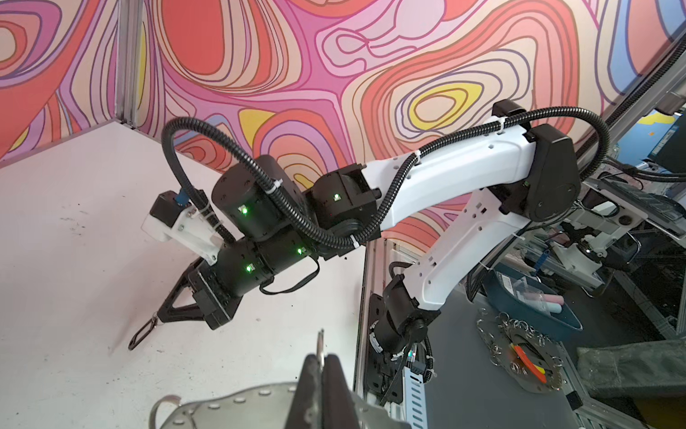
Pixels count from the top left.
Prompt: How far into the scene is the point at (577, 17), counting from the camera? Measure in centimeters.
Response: 56.9 centimeters.

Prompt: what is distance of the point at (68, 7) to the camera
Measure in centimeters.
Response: 51.9 centimeters.

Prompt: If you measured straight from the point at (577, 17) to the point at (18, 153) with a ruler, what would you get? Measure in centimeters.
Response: 107.5 centimeters.

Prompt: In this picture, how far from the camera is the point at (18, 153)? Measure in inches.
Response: 21.2 inches.

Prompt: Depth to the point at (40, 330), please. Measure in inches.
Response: 14.4 inches.

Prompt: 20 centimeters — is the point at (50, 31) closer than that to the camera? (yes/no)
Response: No.

